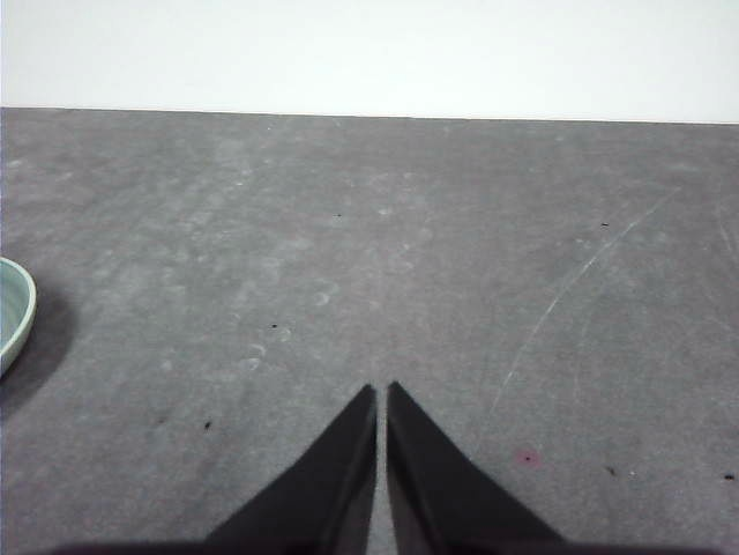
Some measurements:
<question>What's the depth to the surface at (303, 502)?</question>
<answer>7.5 cm</answer>
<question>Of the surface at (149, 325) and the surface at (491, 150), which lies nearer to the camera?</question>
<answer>the surface at (149, 325)</answer>
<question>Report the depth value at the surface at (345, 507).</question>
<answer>7.9 cm</answer>
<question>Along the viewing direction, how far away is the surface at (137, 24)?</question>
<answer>65.8 cm</answer>
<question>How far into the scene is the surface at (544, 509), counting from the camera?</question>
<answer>23.1 cm</answer>
